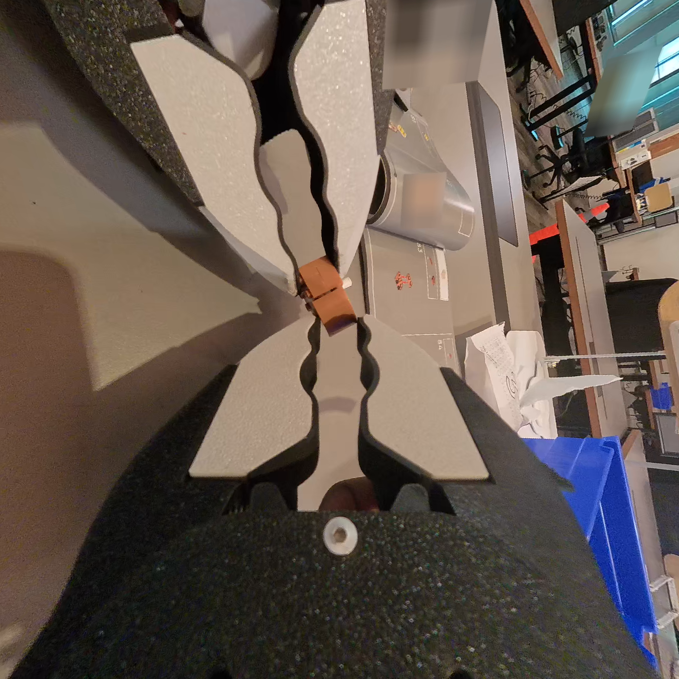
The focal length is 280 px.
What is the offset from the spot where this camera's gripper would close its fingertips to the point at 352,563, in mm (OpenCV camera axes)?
(2, 46, -98)

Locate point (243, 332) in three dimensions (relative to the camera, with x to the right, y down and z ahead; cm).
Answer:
(-5.5, -0.4, 16.2)

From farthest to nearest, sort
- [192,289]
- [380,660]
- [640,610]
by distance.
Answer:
1. [640,610]
2. [192,289]
3. [380,660]

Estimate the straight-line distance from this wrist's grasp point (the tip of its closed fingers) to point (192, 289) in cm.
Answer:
7.8

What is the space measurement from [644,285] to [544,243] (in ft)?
5.412

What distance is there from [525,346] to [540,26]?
232.6 centimetres

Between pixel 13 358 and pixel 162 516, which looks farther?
pixel 13 358

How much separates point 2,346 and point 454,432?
0.516 ft

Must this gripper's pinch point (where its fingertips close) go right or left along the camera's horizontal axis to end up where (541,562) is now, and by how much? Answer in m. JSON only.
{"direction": "right", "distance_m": 0.036}

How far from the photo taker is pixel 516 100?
3635 millimetres

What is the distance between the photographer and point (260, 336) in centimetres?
16.8

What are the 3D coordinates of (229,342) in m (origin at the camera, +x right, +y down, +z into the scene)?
(-0.060, 0.002, 0.156)

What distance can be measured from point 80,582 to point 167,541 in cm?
1.3

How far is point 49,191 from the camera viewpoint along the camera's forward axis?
11.7 cm

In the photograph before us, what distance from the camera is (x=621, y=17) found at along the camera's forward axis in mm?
4091

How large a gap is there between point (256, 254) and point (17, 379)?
0.099m

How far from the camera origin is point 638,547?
29.3 cm

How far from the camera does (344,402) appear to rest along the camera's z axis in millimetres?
202

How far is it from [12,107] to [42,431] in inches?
5.06

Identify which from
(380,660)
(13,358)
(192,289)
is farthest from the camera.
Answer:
(192,289)

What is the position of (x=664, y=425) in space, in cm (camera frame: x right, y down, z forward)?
(182.3, 48.1, 159.7)

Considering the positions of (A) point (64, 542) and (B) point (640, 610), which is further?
(B) point (640, 610)

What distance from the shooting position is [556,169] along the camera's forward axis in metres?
3.751

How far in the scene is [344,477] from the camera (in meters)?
0.193

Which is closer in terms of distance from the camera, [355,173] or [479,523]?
[479,523]

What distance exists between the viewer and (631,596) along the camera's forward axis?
0.304m

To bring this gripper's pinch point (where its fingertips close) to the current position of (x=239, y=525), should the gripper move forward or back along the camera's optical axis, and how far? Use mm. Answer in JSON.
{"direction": "back", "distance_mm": 94}
